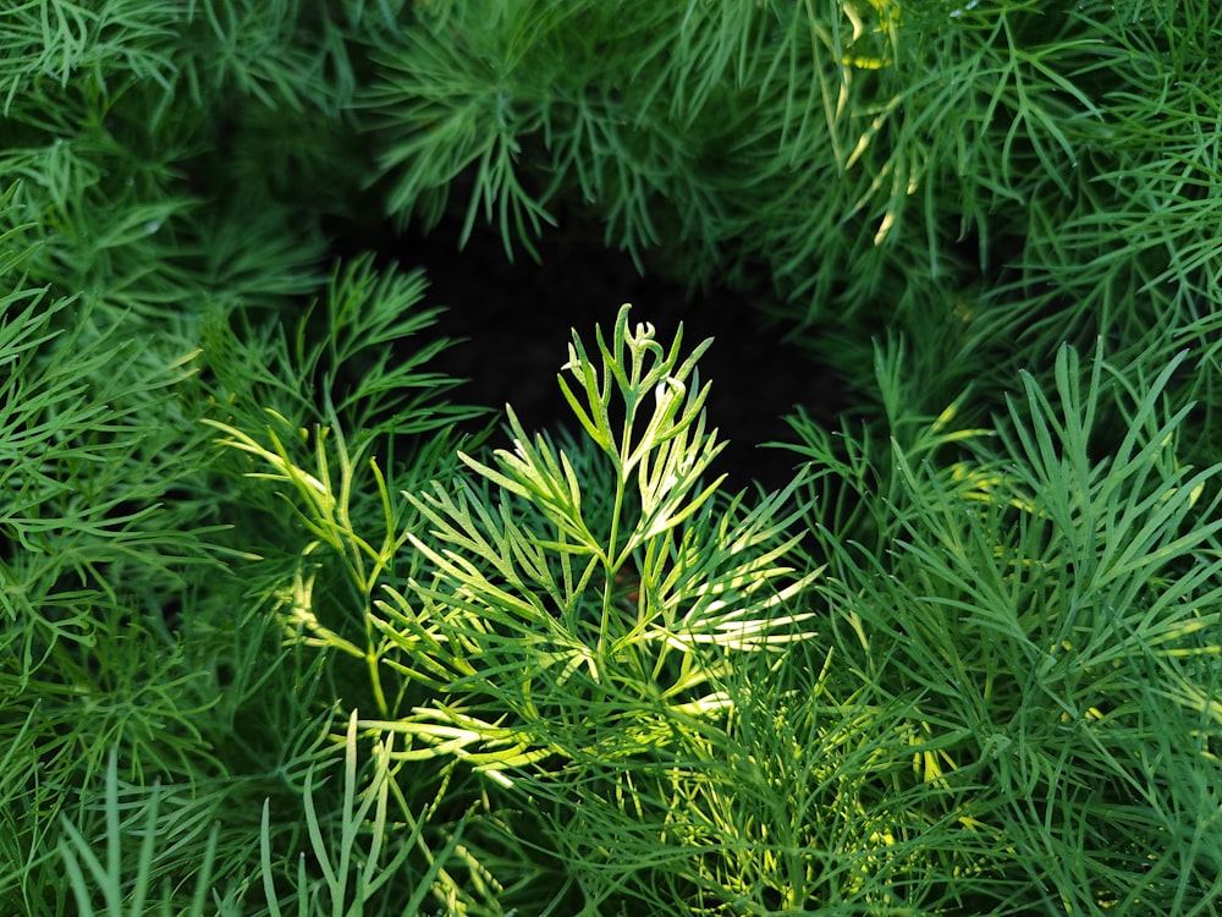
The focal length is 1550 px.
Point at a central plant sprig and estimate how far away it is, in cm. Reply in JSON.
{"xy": [568, 566], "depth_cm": 36.7}
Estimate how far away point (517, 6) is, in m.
0.48
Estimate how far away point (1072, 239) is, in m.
0.47
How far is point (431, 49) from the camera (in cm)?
51.0
